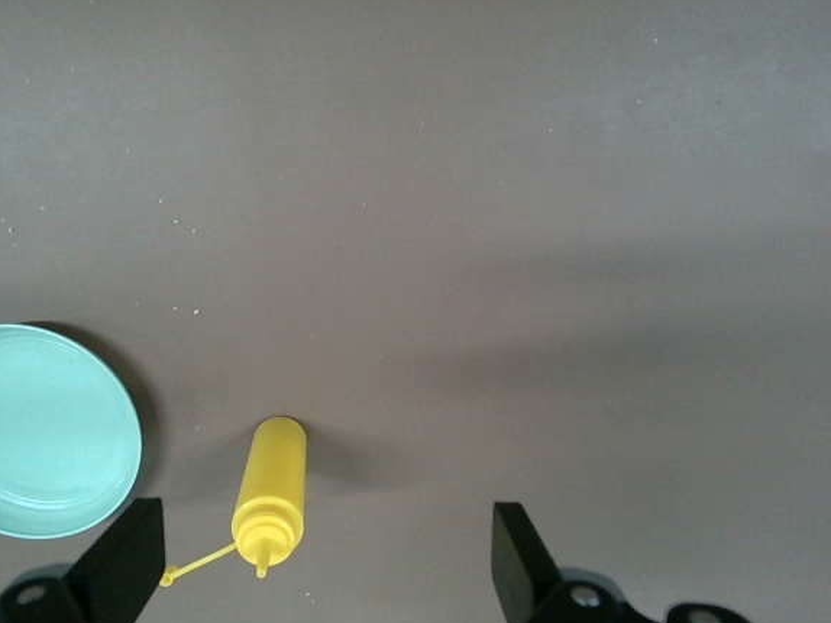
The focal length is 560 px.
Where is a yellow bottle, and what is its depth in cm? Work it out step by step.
Position in the image: (270, 506)
Endpoints: (239, 496), (302, 498)
Span in the image = sqrt((302 - 239)**2 + (498 - 496)**2) = 63 px
Real span ~ 4.3 cm
Depth = focal length * real span / span in the image = 560 * 4.3 / 63 = 38.2 cm
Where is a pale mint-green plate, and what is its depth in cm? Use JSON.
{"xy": [22, 426], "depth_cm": 49.6}
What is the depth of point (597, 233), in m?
0.463
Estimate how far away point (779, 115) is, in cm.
44.4
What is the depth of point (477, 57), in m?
0.432
